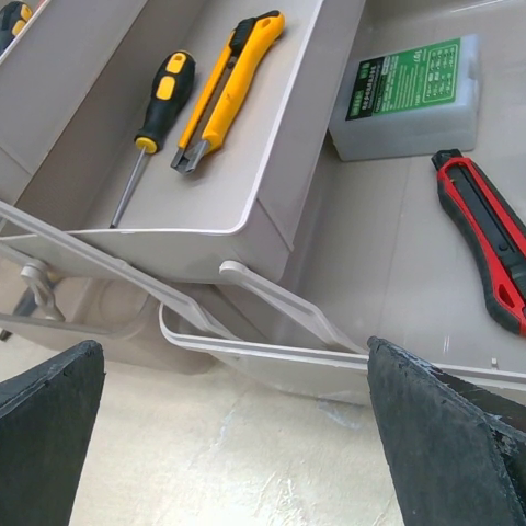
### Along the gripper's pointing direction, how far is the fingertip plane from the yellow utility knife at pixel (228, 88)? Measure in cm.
20.1 centimetres

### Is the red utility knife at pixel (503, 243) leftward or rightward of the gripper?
right

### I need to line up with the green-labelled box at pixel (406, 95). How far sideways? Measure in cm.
12.8 centimetres right

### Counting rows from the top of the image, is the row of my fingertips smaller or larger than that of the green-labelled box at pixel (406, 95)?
larger

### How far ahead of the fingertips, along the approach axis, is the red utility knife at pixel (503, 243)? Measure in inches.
4.9 inches

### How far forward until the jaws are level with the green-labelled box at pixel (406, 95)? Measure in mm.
256 millimetres

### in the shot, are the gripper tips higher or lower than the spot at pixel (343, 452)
higher

